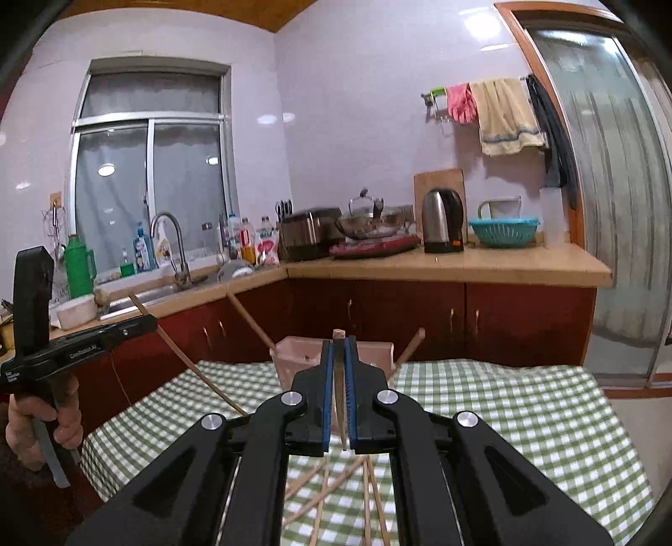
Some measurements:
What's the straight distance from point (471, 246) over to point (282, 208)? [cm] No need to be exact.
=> 97 centimeters
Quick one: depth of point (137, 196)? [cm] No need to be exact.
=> 111 centimeters
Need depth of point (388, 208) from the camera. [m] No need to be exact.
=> 1.03 meters
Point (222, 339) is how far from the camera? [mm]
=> 856 millimeters
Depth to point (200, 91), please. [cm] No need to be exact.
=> 131 centimeters
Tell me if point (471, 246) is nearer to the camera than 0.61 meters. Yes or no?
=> no
